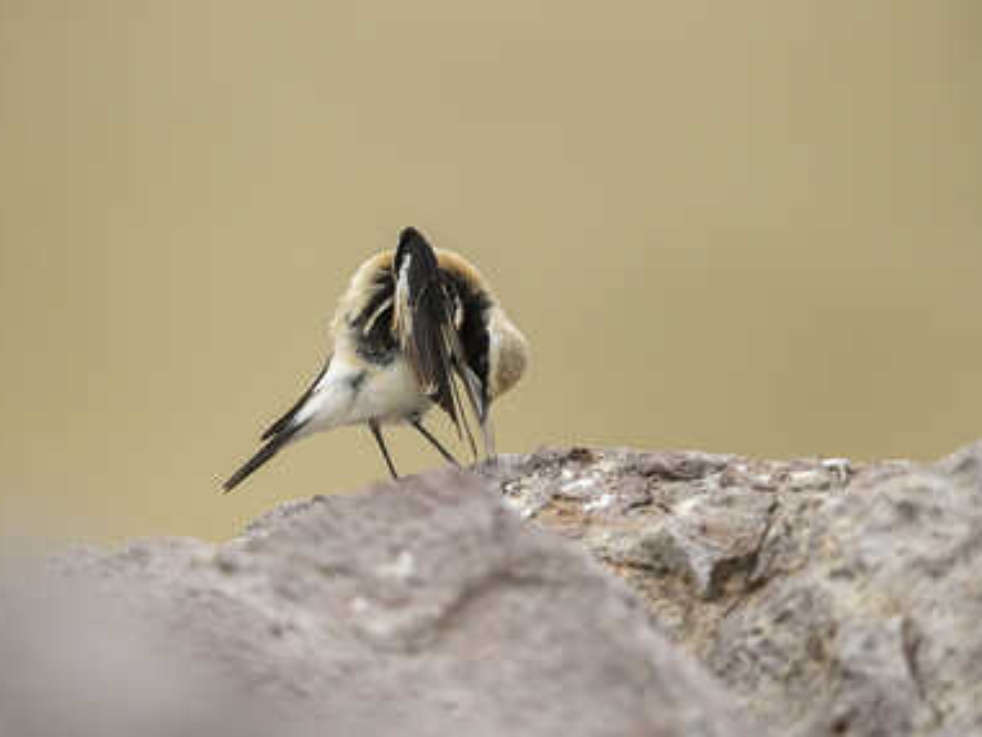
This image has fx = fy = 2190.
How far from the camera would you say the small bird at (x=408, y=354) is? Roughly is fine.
32in

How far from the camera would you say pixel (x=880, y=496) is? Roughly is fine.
23in

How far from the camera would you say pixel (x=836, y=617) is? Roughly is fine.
22in

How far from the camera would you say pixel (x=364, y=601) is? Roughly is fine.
21in

